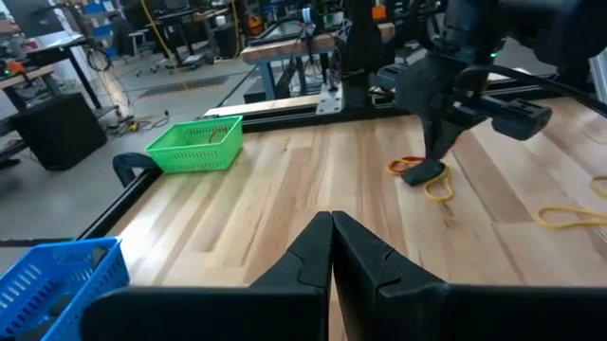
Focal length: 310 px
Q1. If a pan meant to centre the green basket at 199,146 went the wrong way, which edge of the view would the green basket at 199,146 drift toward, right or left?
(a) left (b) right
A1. a

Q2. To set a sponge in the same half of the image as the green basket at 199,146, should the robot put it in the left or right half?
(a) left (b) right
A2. a

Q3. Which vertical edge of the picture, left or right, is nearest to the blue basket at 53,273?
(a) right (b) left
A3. b

